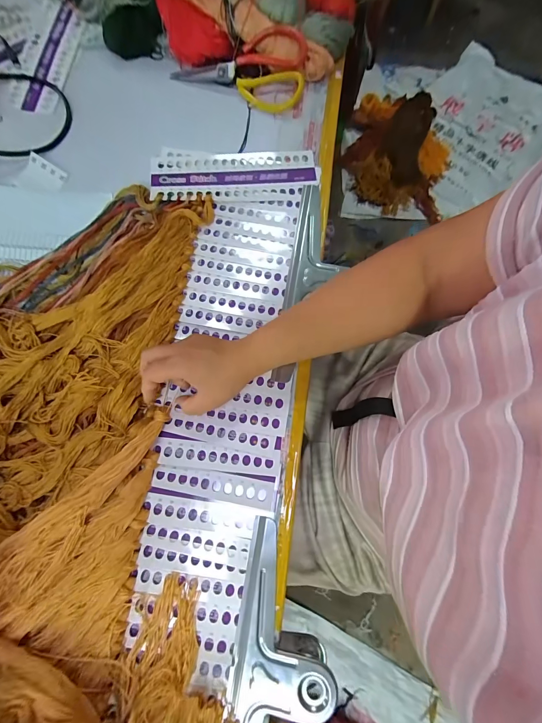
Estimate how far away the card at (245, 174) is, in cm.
45.9
